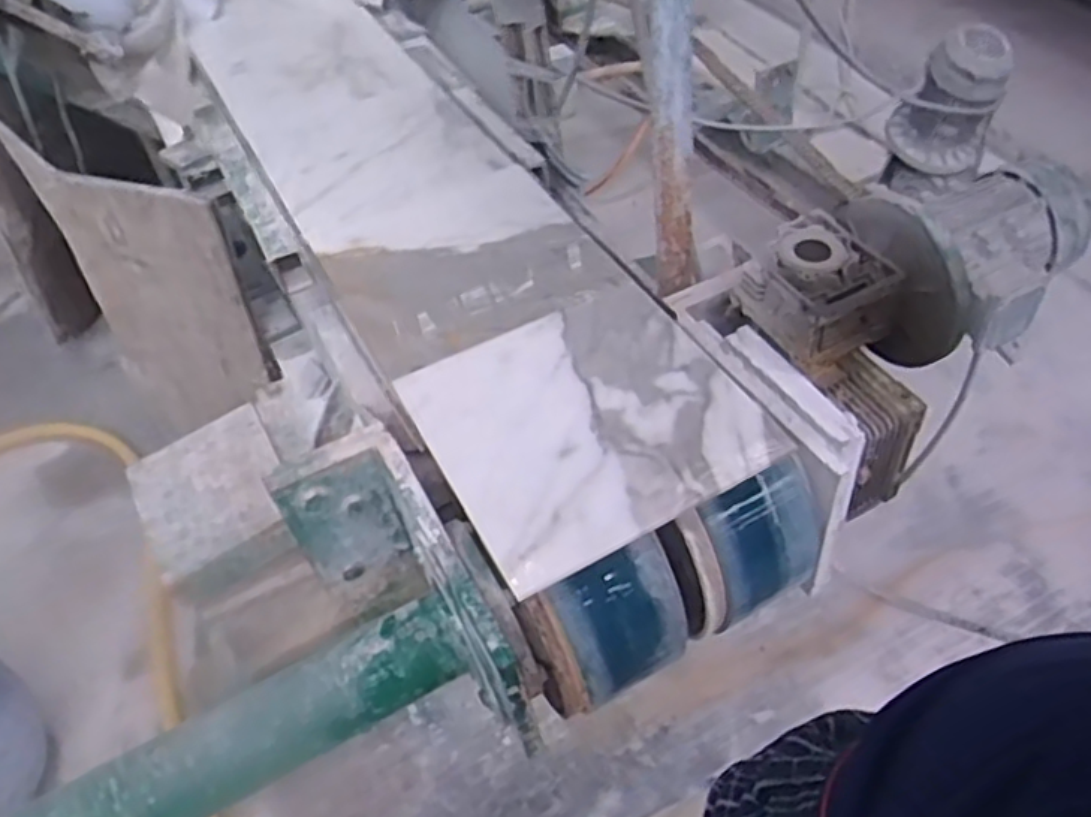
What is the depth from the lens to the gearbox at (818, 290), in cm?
93.8
